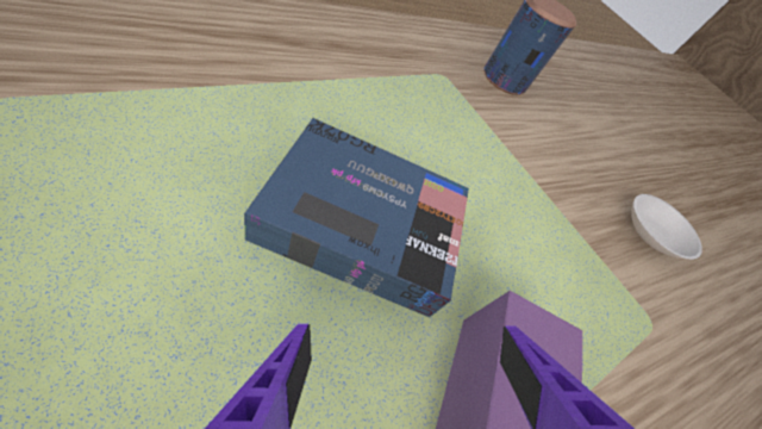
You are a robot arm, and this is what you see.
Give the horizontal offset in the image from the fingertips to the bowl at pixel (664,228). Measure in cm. Right 34.0 cm
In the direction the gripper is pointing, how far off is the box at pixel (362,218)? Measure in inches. 4.9 in
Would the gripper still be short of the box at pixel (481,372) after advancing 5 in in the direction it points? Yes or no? No
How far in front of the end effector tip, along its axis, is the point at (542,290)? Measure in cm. 16.9 cm
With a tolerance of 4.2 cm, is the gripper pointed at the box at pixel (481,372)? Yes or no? No
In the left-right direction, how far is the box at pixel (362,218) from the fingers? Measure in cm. Left 2.4 cm
